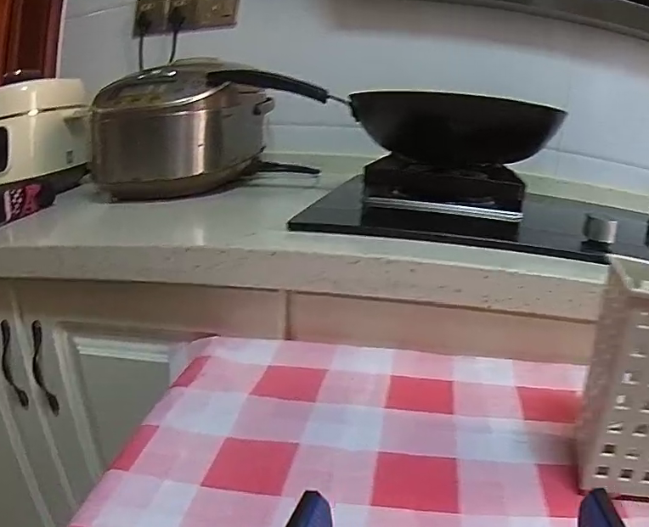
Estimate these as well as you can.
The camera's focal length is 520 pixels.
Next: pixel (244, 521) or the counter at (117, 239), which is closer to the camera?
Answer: Should be pixel (244, 521).
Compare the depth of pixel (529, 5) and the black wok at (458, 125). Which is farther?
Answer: Pixel (529, 5) is the farther one.
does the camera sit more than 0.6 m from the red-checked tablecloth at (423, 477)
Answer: No
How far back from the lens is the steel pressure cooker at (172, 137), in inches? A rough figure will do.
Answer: Looks like 29 in.
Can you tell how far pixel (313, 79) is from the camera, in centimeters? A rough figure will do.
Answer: Pixel (313, 79) sits about 103 cm away.
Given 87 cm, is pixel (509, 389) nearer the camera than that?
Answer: Yes
